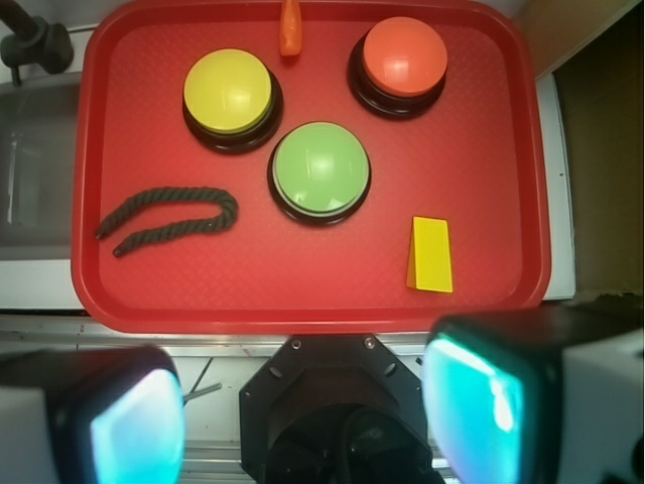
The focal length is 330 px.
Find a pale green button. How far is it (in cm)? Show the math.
Position in the image: (320, 168)
Opposite edges: (319, 122), (319, 224)
Apparent size = 224 − 122 = 102 px
Real size ≈ 8.1 cm
Depth = focal length × real size ÷ apparent size = 330 × 8.1 ÷ 102 = 26.2 cm
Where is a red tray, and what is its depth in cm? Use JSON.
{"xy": [302, 292], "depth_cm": 28.5}
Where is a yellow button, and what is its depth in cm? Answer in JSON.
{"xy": [228, 94], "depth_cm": 26.0}
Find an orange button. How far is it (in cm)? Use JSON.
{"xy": [404, 56], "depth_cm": 26.7}
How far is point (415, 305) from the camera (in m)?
0.287
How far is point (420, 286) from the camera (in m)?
0.275
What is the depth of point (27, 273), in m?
0.290
